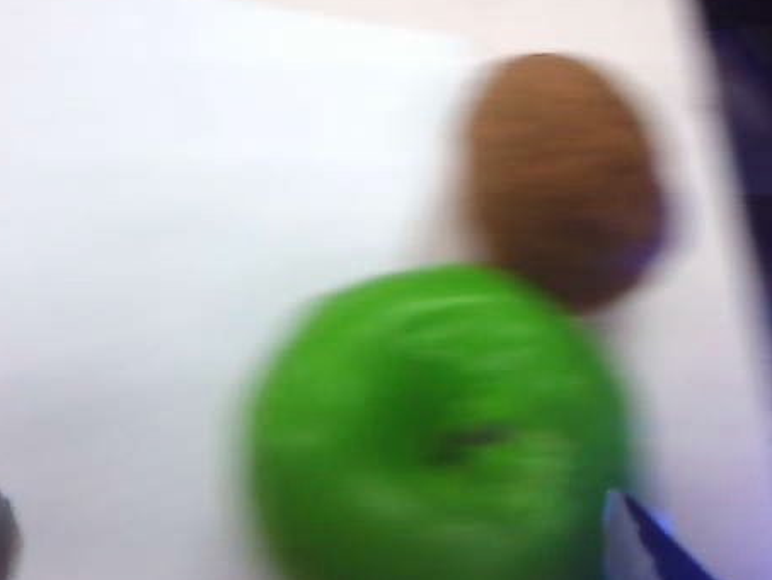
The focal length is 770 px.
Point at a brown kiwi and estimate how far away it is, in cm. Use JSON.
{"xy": [563, 191], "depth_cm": 16.7}
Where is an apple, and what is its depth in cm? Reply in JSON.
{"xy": [438, 422], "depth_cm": 13.4}
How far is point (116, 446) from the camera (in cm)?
19.7
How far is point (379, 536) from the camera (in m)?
0.120
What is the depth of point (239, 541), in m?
0.184
